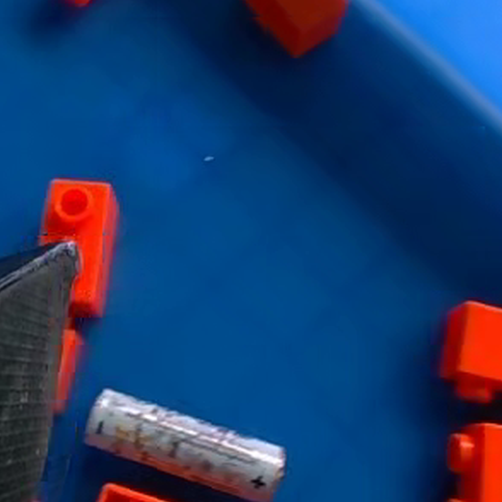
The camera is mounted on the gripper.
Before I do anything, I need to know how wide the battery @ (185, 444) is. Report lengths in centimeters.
Approx. 1.3 cm.
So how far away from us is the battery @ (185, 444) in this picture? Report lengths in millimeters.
Approx. 147 mm.
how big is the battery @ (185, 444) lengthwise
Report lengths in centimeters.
Approx. 4.4 cm.
